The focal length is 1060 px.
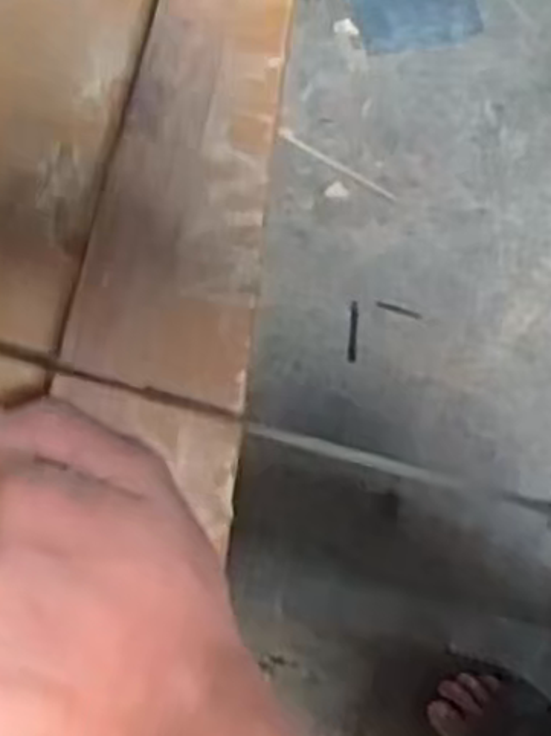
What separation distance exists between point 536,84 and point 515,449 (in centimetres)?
46.9

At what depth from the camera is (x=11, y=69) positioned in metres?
0.408

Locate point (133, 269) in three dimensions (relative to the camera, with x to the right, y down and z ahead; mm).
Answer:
(-52, -36, 384)

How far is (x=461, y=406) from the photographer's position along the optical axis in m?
1.232

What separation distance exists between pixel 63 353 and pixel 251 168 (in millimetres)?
105

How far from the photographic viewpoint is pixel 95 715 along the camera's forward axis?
297 mm

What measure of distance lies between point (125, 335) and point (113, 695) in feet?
0.431

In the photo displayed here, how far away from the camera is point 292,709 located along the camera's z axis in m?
1.110

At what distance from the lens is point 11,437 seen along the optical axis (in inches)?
13.03

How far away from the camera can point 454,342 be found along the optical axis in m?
1.249

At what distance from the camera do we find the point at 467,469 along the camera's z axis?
1.214 metres

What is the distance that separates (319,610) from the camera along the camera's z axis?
1.149 meters

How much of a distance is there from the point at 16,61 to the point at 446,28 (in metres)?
1.056

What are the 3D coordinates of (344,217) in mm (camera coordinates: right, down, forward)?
(80, -181, 1276)

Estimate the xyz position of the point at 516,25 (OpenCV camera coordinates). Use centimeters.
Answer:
(30.9, -44.3, 138.3)

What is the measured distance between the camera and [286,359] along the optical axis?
1.207 meters
